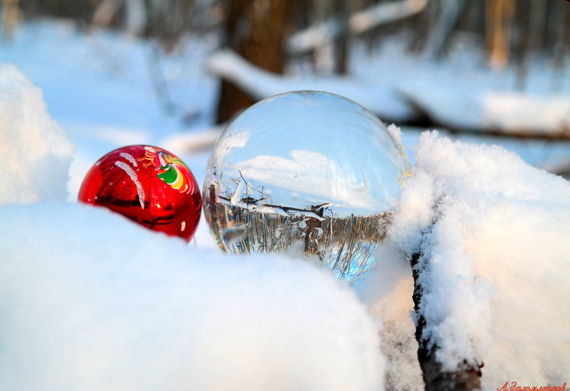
1. Any idea how wide the clear glass sphere located at (305, 181) is, in millimeters?
94 millimetres
2. What's the distance to the red glass ornament located at (146, 189) from the camera position, in millimeters?
318 millimetres
3. how long is the thing, the red glass ornament located at (146, 189)
Report lengths in millimeters.
62 millimetres
4. What's the spatial distance between the clear glass sphere located at (305, 181) and the red glass ornament located at (146, 189), in millimeters?
92 millimetres
5. How far does the camera sit from the clear glass sphere located at (305, 181), in millimeters?
278 millimetres
